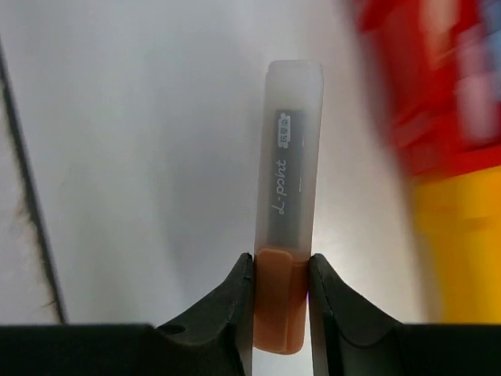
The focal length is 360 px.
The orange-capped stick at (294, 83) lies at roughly 5 in from the camera.
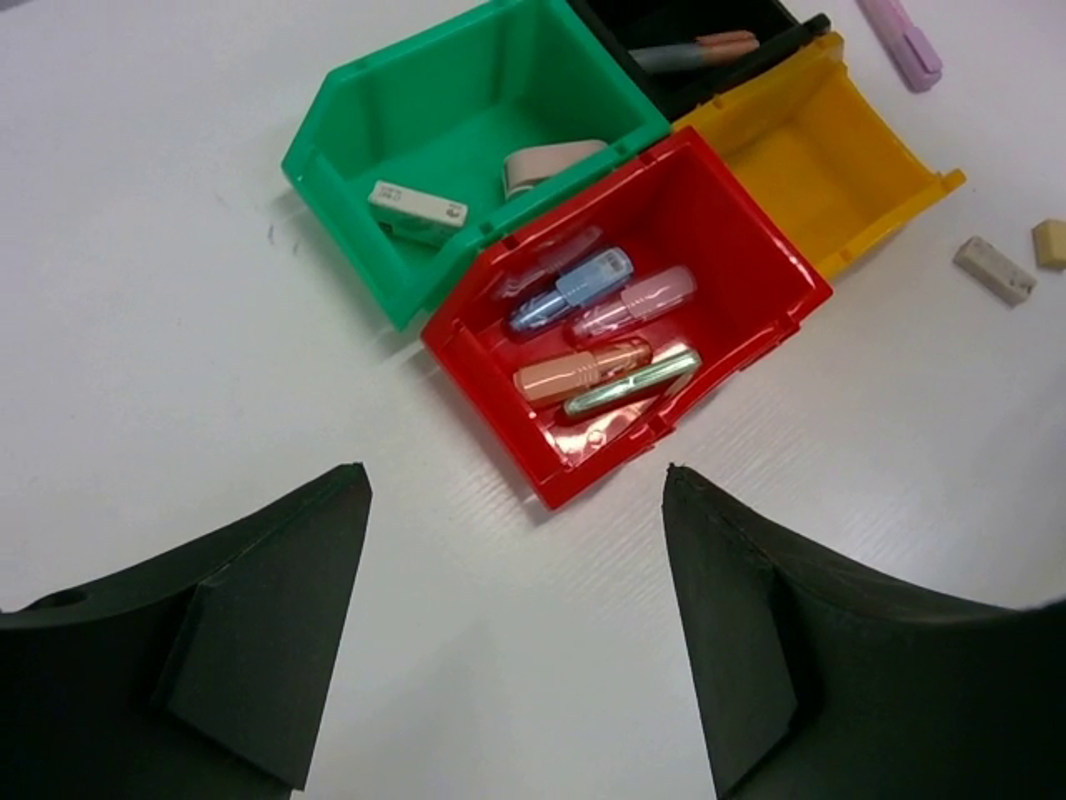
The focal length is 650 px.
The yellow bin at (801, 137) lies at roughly 18 in from the camera.
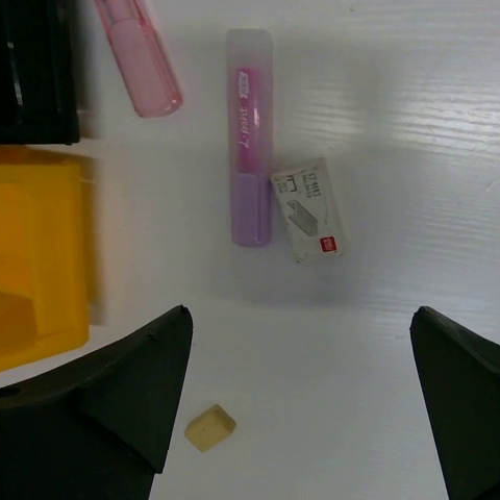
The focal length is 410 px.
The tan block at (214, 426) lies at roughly 12 in from the camera.
